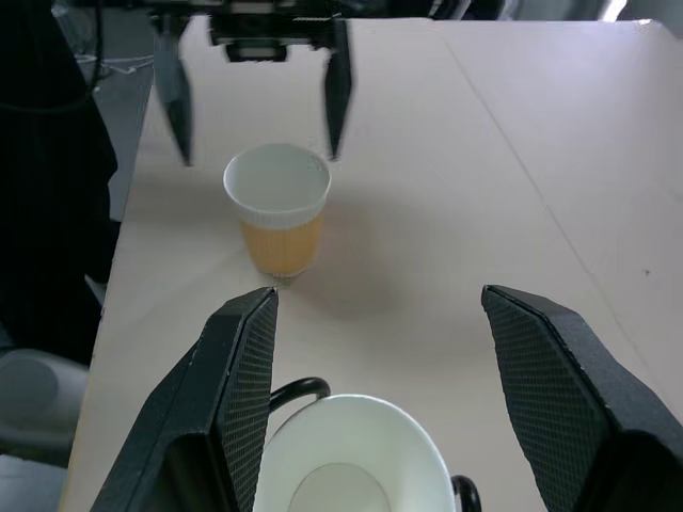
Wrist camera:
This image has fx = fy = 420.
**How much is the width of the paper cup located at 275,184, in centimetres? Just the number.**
6.1

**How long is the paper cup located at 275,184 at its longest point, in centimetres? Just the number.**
9.4

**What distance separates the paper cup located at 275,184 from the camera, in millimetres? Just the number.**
302

